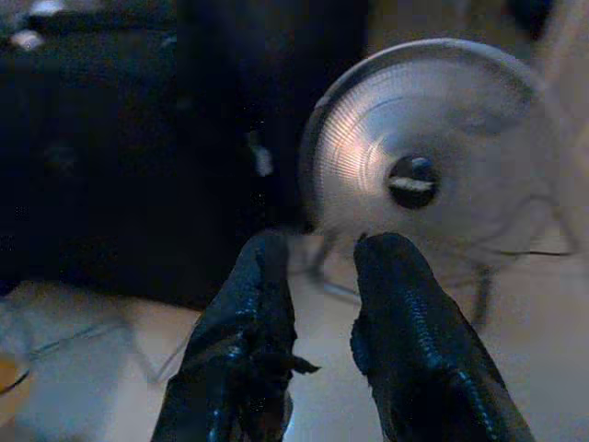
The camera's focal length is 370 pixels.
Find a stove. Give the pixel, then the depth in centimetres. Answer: not visible
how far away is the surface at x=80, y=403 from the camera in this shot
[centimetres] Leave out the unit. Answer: 86.4
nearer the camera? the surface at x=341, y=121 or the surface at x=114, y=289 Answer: surface at x=341, y=121
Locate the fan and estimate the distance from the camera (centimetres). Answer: x=413, y=166, 63.2 centimetres
